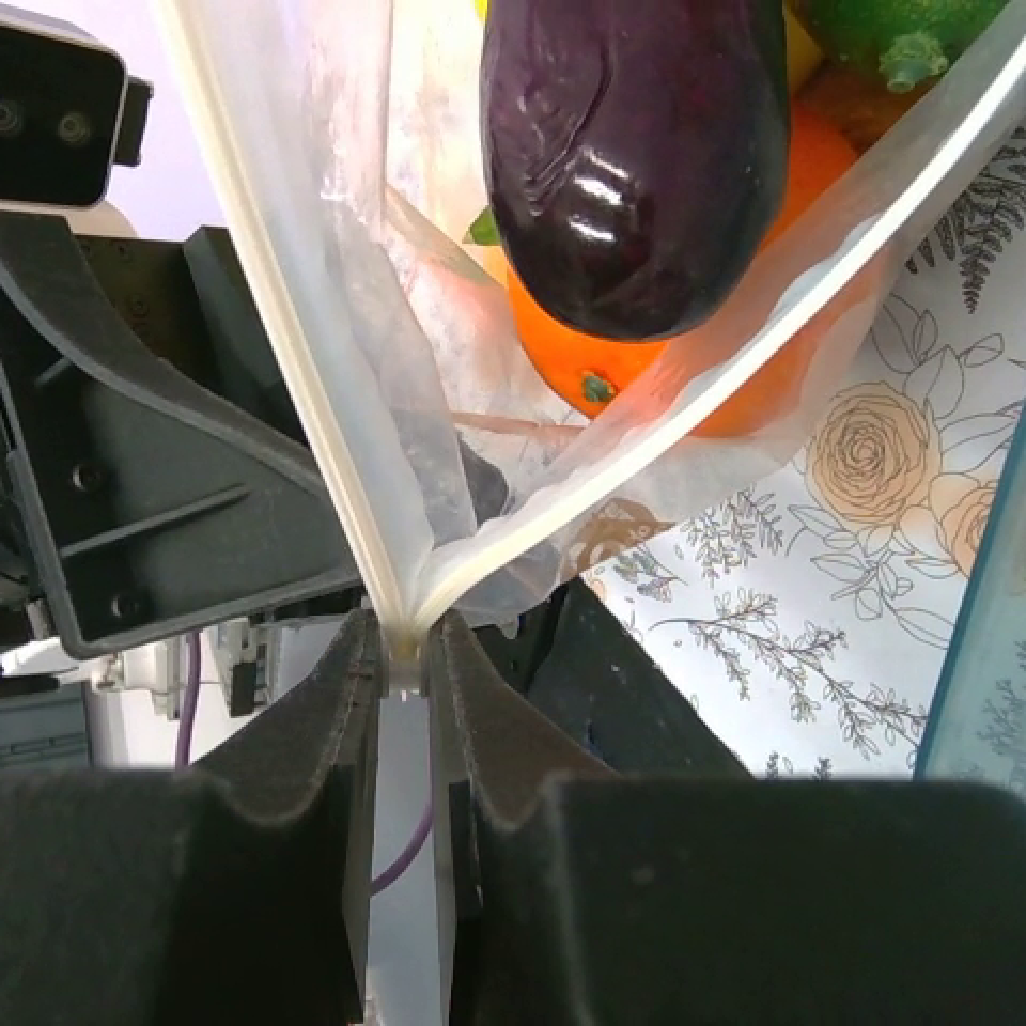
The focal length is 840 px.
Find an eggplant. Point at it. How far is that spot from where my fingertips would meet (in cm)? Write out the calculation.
Where the fingertips would meet: at (407, 630), depth ≈ 14.9 cm
Eggplant: at (635, 116), depth ≈ 12.5 cm
Forward = object depth − fingertip depth = 12.5 − 14.9 = -2.4 cm
Right of the fingertips ≈ 3.4 cm
Down from the fingertips ≈ -8.0 cm
Total distance = √(forward² + right² + down²) = √((-2.4)² + 3.4² + (-8.0)²) = 9.0 cm
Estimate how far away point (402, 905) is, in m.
0.608
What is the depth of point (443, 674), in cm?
11.0
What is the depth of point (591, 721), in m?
0.365
